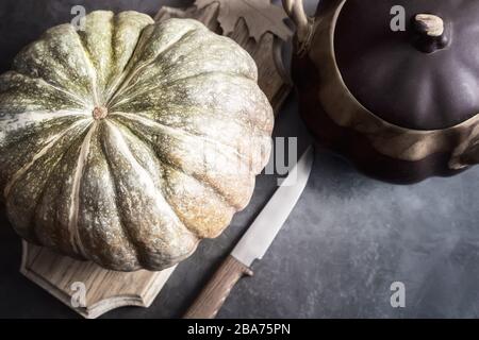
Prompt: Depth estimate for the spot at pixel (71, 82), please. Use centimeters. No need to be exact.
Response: 78

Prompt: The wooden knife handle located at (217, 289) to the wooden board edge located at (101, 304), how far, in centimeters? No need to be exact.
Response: 13

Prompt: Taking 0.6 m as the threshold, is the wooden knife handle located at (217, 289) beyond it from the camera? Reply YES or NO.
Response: YES

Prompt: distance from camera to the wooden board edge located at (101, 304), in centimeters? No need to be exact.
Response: 89

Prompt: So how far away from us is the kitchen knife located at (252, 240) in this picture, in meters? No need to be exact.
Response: 0.89

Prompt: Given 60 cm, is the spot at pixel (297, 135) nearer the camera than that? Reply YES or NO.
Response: NO

